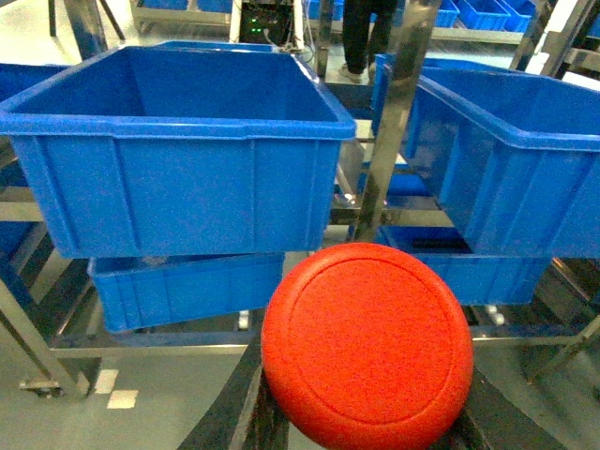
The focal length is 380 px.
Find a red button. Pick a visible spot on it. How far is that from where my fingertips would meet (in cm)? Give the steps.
Where the fingertips would meet: at (341, 319), depth ≈ 10.0 cm
Red button: at (367, 346), depth ≈ 6.7 cm
Ahead = object depth - fingertip depth = 6.7 - 10.0 = -3.3 cm
Right of the fingertips ≈ 0.2 cm
Down from the fingertips ≈ -0.3 cm
Distance = √(ahead² + right² + down²) = √((-3.3)² + 0.2² + (-0.3)²) = 3.3 cm
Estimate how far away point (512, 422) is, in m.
0.062
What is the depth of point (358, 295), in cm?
7.1
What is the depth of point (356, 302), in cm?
7.0
